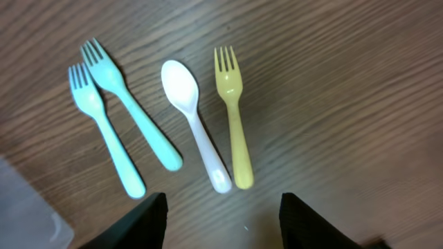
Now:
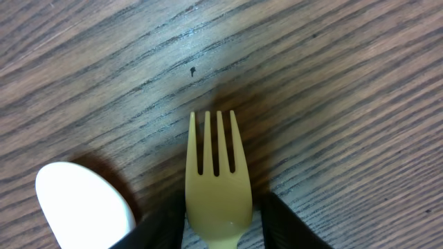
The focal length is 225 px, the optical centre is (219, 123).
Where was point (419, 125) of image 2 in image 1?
[316, 53]
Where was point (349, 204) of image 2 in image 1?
[288, 87]
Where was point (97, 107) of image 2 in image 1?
[187, 43]
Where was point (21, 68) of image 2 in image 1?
[158, 26]
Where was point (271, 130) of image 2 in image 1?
[257, 54]
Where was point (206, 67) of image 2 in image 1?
[231, 27]
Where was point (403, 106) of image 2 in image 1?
[309, 45]
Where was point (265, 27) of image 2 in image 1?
[255, 11]
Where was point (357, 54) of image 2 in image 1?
[291, 23]
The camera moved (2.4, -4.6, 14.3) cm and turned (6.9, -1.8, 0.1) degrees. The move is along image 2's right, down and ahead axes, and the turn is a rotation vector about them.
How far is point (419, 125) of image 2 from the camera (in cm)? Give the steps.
Same point in image 1: (316, 53)
Lens distortion: small
Corrected for the turn = (316, 53) rotated by (-6.9, 1.8, -0.1) degrees = (321, 81)
Parallax in x = 321 - 419 = -98 px
Pixels from centre = 321 - 219 = 102 px
Depth = (focal length · move right - pixels from centre · move ahead) / parallax = (225 · 2.4 - 102 · 14.3) / (-98) = (540 - 1458.6) / (-98) = -918.6 / (-98) = 9.4 cm
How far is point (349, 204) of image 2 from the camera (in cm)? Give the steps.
Same point in image 1: (288, 87)
Lens distortion: small
Corrected for the turn = (288, 87) rotated by (-6.9, 1.8, -0.1) degrees = (295, 114)
Parallax in y = 114 - 204 = -90 px
Pixels from centre = 114 - 123 = -9 px
Depth = (focal length · move down - pixels from centre · move ahead) / parallax = (225 · (-4.6) - (-9) · 14.3) / (-90) = (-1035 - (-128.7)) / (-90) = -906.3 / (-90) = 10.1 cm
